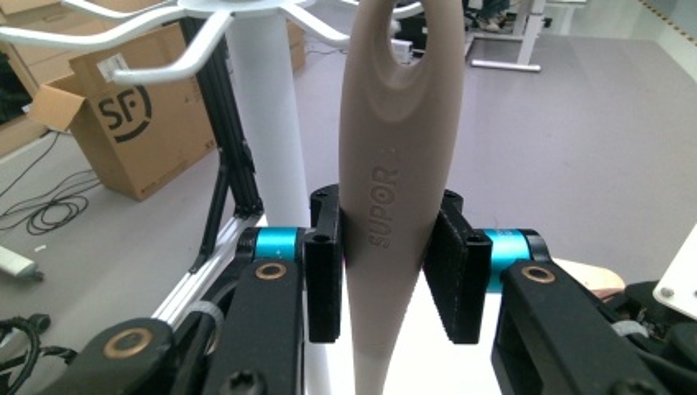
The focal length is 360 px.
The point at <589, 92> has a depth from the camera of 7.7 ft.
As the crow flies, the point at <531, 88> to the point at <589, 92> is 1.2 ft.
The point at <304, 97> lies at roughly 7.8 ft from the camera.
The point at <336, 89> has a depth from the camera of 8.1 ft.
